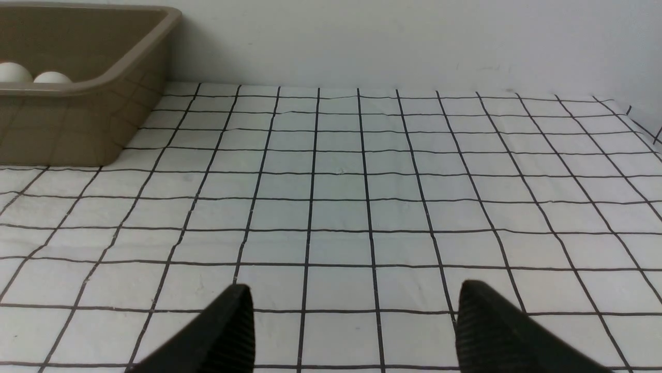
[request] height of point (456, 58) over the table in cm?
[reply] 4.0
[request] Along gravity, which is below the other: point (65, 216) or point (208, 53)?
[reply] point (65, 216)
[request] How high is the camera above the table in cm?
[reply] 23.9
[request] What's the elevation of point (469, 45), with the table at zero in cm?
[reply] 5.6
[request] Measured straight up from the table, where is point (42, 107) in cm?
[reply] 6.7
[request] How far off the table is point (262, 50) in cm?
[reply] 4.2
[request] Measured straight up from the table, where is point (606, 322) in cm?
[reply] 0.0
